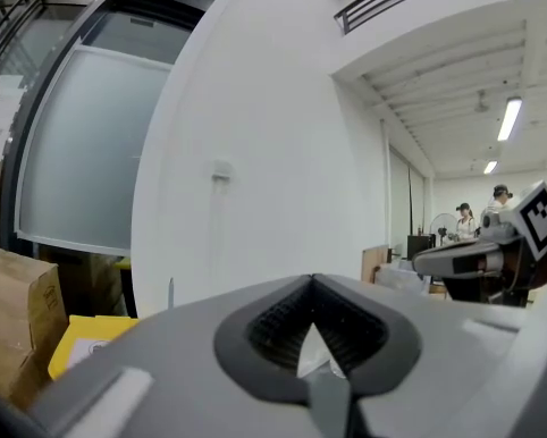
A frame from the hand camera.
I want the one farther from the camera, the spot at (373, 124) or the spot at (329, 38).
The spot at (373, 124)
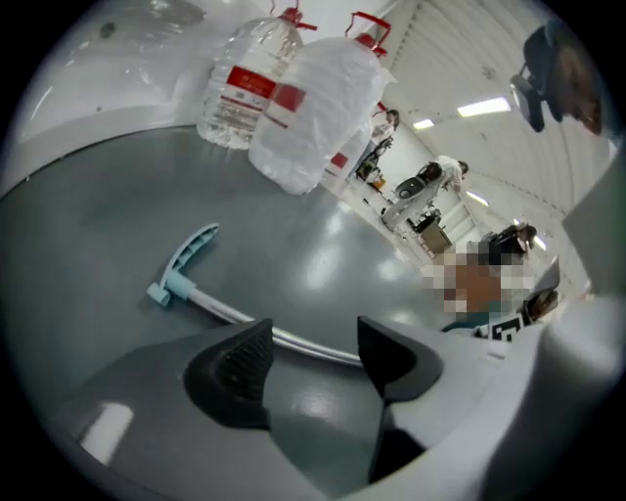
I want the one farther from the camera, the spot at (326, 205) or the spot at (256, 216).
The spot at (326, 205)
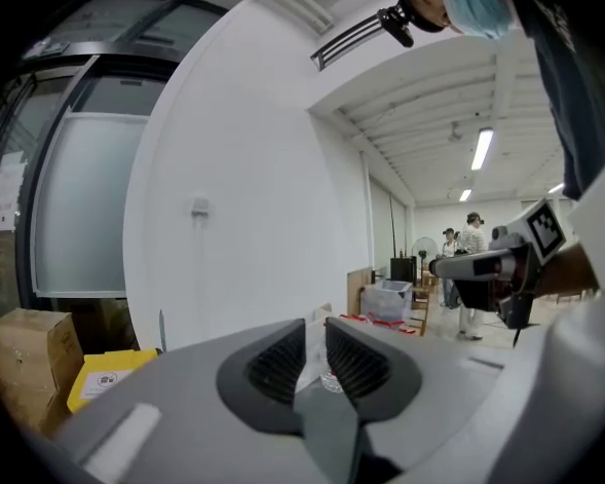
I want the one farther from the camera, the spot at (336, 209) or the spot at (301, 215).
The spot at (336, 209)
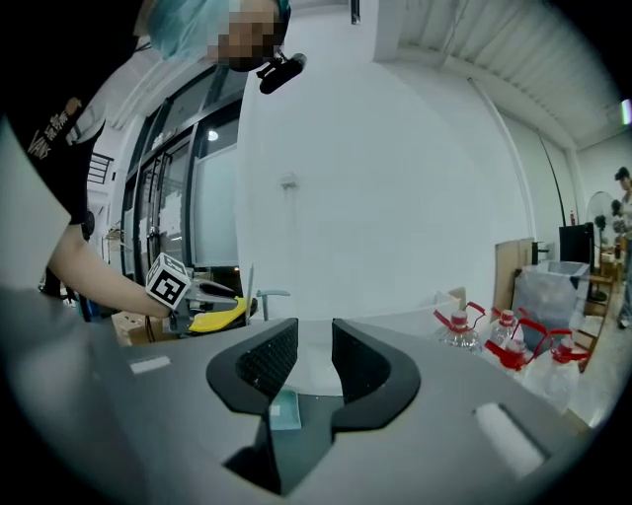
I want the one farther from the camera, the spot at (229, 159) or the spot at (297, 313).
The spot at (229, 159)
